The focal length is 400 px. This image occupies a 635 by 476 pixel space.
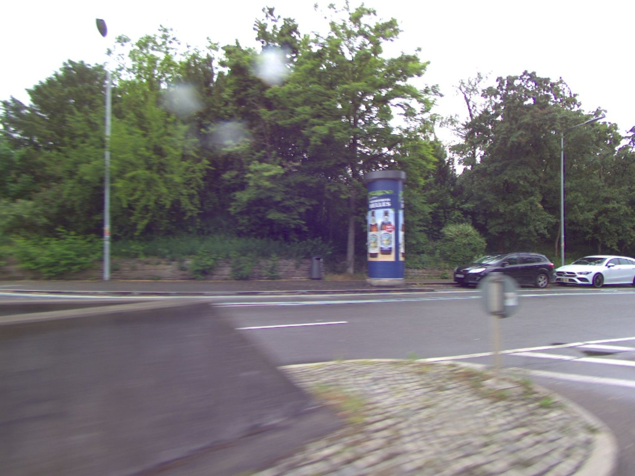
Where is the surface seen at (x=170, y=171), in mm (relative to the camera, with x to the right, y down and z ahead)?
(-6179, -2706, 16811)

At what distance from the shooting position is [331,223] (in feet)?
65.6

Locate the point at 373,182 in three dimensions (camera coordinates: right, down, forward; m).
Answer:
(2.10, -1.99, 15.28)

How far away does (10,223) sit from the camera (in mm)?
14695

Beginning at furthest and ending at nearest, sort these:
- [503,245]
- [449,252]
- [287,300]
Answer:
[503,245] > [449,252] > [287,300]

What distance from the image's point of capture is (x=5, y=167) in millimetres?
16064

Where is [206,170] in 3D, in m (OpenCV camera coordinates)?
(-5.19, -3.05, 18.77)

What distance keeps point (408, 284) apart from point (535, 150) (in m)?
12.8

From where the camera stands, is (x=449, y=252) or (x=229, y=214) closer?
(x=229, y=214)

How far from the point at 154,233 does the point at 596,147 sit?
26.0 m

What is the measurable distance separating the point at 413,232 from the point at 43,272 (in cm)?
1563

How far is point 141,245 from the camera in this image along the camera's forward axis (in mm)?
15678

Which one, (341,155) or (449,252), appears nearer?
(341,155)

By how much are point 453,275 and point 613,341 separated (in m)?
11.1

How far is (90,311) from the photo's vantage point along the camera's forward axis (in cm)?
855

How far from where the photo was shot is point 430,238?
21.9 m

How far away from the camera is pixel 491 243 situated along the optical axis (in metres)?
24.7

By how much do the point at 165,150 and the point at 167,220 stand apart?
10.1ft

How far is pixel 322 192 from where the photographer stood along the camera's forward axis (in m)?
17.9

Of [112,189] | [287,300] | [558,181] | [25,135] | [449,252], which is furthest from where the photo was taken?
[558,181]

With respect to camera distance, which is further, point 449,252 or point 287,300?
point 449,252

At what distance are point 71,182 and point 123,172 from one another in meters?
1.84

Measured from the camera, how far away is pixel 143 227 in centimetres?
1750
